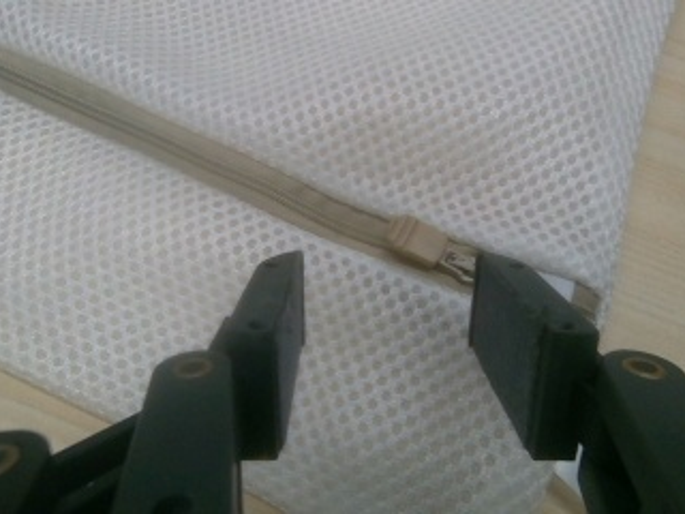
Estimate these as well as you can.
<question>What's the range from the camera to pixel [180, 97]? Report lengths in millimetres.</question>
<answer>147 millimetres</answer>
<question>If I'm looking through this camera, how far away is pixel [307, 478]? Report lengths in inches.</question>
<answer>4.5 inches</answer>
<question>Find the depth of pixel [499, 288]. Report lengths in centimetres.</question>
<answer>8.4 centimetres</answer>
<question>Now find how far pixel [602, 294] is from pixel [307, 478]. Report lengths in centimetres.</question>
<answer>9.5 centimetres</answer>
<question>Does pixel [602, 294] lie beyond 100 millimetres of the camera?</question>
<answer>Yes</answer>
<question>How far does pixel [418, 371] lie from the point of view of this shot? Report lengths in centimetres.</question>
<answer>10.5 centimetres</answer>
